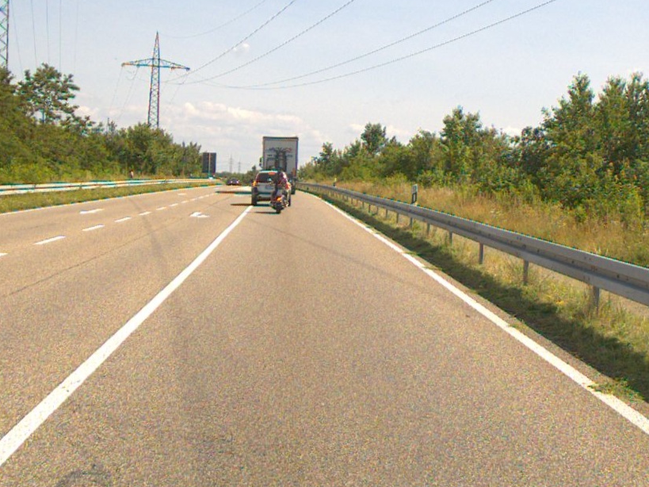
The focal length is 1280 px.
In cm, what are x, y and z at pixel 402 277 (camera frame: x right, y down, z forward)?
(118, 48, 1931)

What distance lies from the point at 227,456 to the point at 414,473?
3.39ft

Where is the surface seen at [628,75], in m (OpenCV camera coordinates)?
(17.60, -9.24, 73.65)

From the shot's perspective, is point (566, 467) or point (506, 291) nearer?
point (566, 467)

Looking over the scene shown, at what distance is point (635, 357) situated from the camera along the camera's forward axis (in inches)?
416

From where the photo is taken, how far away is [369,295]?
53.2ft

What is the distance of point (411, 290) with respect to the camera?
55.5 ft

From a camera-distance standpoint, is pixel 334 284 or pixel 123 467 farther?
pixel 334 284

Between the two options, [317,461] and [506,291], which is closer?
[317,461]

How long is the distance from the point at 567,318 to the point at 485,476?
6.89 m

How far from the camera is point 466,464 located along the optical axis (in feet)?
22.3

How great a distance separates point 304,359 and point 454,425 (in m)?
2.83

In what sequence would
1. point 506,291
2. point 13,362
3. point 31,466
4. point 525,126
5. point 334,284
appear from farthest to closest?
point 525,126 → point 334,284 → point 506,291 → point 13,362 → point 31,466

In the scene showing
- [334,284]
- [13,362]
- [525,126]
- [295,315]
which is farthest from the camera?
[525,126]

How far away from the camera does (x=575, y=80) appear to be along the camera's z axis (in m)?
70.6

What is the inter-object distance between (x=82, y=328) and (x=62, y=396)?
11.1 ft

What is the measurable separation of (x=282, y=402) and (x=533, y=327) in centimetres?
511

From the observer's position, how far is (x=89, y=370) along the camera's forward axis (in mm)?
9707

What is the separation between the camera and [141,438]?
24.1 feet

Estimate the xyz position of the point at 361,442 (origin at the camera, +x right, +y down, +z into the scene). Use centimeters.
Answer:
(21, 107, 729)

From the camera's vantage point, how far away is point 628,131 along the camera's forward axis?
68972mm

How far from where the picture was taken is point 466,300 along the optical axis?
15.8m

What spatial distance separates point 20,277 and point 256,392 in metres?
9.86
